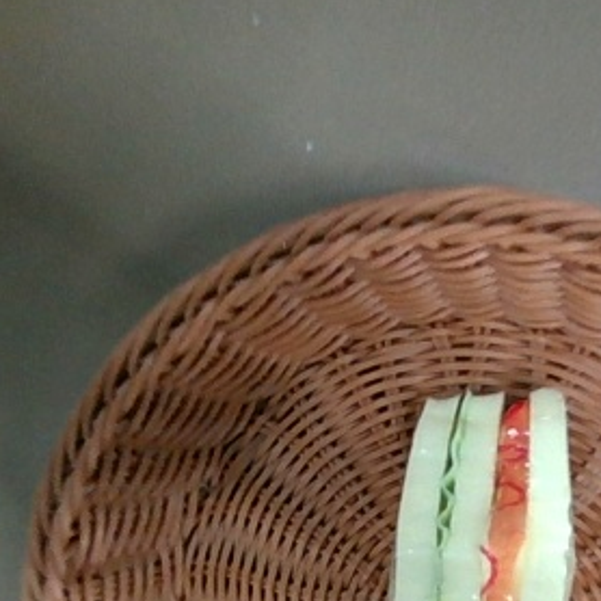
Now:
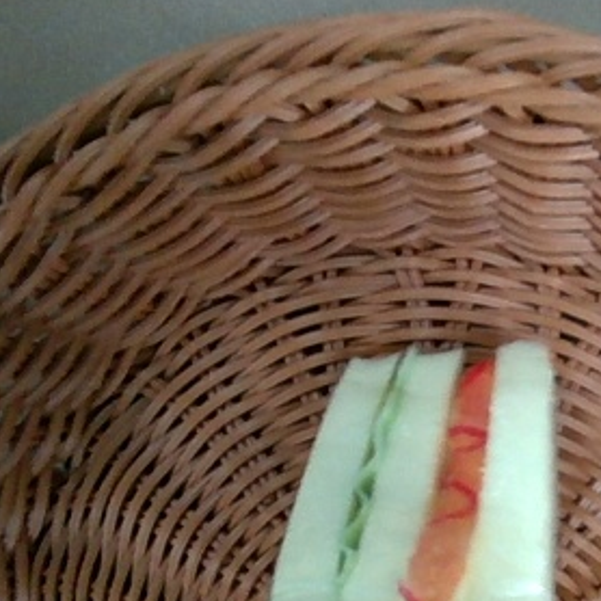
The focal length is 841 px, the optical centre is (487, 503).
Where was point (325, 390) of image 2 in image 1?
[388, 422]
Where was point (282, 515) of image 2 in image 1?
[364, 510]
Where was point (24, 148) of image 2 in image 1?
[200, 285]
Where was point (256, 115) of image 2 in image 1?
[343, 257]
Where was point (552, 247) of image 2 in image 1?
[538, 317]
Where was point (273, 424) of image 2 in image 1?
[353, 448]
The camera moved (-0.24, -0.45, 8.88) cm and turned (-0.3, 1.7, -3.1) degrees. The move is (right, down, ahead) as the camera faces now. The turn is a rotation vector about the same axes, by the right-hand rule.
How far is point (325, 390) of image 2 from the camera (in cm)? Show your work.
In image 1: (388, 422)
Lens distortion: small
Corrected for the turn = (388, 422) rotated by (0.3, -1.7, 3.1) degrees = (367, 411)
Parallax in x = 367 - 325 = 42 px
Pixels from centre = 367 - 487 = -120 px
Depth = (focal length * move right - pixels from centre * move ahead) / parallax = (841 * (-0.24) - (-120) * 8.88) / 42 = (-201.84 - (-1065.6)) / 42 = 863.76 / 42 = 20.6 cm
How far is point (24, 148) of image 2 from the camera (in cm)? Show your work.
In image 1: (200, 285)
Lens distortion: small
Corrected for the turn = (200, 285) rotated by (0.3, -1.7, 3.1) degrees = (184, 262)
Parallax in x = 184 - 24 = 160 px
Pixels from centre = 184 - 487 = -303 px
Depth = (focal length * move right - pixels from centre * move ahead) / parallax = (841 * (-0.24) - (-303) * 8.88) / 160 = (-201.84 - (-2690.64)) / 160 = 2488.8 / 160 = 15.6 cm
